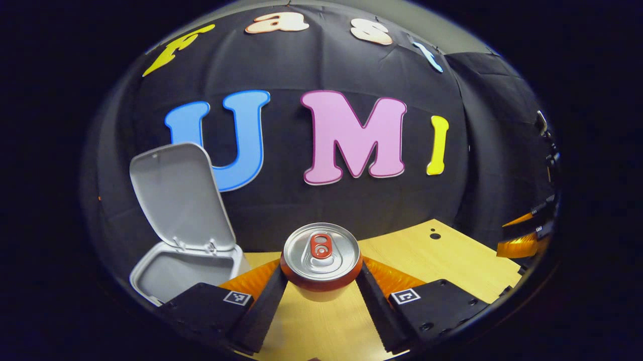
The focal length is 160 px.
what is distance of the point at (341, 80) to the camera
Use mm. Number only.
Answer:
383
How far away does the point at (405, 279) sit from the point where this was shot? Use mm. Number only.
Answer:
83
I want to know how far the point at (346, 138) is from the camera. Use mm. Number only.
Answer:
454
Depth reading at the point at (406, 180)? Use mm. Number only.
Answer:
575
Work out how far the point at (373, 185) is from the camera's viewpoint. Use mm. Number only.
Answer:
552
Quick sanity check: the point at (373, 240) more than 400 mm out from the camera? True or false?
Answer:
true
